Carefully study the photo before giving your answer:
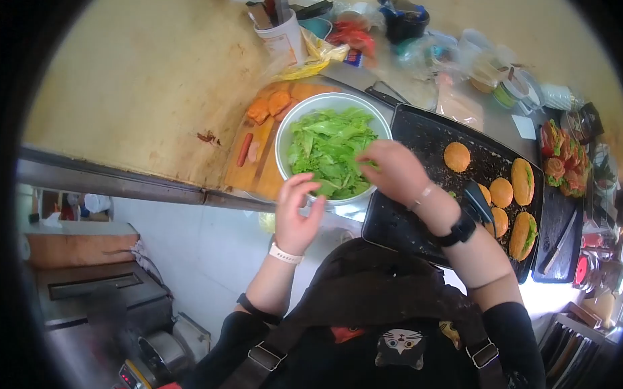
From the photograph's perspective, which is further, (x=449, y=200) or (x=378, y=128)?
(x=378, y=128)

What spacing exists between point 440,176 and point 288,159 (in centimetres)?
40.0

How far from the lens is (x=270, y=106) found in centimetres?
58.8

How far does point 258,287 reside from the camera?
13.12 inches

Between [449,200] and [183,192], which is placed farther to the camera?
[183,192]

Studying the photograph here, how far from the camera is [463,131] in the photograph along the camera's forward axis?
476mm

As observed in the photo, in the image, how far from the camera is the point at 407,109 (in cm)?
51.0

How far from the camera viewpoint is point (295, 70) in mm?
587

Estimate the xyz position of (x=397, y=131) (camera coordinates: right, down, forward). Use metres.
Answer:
(0.237, -0.181, 0.523)

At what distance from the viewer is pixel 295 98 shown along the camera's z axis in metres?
0.58

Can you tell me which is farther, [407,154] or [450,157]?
[450,157]

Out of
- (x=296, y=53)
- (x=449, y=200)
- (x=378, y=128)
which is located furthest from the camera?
(x=296, y=53)

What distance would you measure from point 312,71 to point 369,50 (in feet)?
0.68

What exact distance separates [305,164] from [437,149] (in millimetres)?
371

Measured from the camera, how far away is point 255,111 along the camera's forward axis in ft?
1.96

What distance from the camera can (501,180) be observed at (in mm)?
396

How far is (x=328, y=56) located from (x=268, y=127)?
32.0 cm

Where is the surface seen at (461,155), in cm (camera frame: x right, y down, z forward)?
(39.2, -10.9, 43.2)

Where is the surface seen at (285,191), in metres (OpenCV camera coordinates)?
(-0.042, -0.005, 0.330)

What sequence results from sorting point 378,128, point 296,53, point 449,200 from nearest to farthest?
point 449,200
point 378,128
point 296,53

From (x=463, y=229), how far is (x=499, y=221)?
12.42 inches

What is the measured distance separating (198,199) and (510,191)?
35.44 inches

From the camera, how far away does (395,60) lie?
0.54 metres
